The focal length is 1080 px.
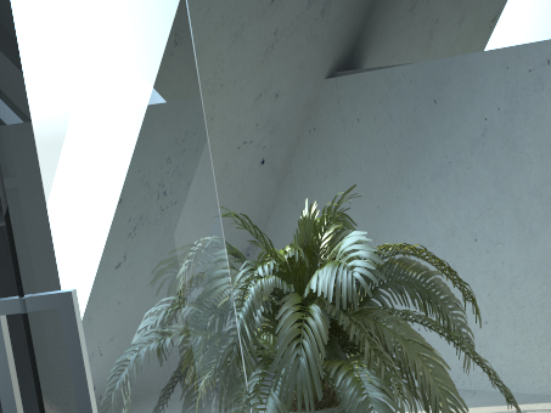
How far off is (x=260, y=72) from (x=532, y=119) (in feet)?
3.16

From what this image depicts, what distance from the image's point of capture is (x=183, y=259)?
1512 mm

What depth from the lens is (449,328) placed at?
10.5ft

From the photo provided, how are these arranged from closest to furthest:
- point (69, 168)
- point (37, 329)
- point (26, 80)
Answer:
point (37, 329)
point (26, 80)
point (69, 168)

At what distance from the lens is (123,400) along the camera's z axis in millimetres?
1119

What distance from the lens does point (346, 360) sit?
115 inches

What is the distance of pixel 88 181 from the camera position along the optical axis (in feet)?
3.64

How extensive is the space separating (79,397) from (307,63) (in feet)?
10.8

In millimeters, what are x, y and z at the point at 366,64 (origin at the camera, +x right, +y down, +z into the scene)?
(355, -552, 4247)

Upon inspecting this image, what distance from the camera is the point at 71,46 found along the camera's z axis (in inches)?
44.0

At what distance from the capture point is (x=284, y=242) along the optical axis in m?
4.52

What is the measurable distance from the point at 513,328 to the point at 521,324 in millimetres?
33

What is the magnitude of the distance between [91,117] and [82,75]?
0.05 m

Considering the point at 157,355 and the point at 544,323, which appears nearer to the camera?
the point at 157,355

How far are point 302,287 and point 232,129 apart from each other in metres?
1.04

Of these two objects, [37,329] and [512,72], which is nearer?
[37,329]

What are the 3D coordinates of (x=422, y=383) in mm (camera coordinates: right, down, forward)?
(396, 477, 2905)

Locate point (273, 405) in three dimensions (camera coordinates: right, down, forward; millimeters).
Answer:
(-6, 500, 2698)

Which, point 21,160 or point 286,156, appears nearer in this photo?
point 21,160

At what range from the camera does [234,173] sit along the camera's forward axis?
13.6ft

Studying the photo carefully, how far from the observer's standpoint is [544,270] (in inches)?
148

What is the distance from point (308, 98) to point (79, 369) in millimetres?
3401

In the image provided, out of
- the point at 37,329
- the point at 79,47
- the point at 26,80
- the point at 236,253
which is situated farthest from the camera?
the point at 236,253
